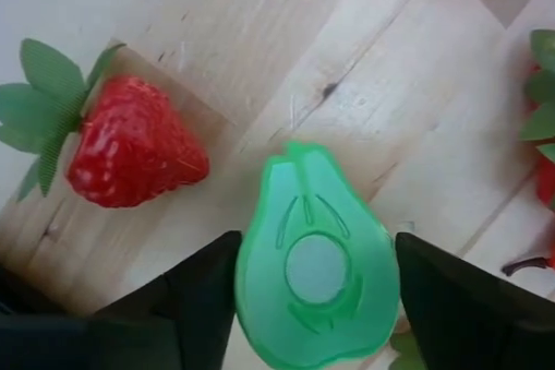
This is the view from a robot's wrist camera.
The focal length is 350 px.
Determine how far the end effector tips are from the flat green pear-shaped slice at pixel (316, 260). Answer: 0.023 m.
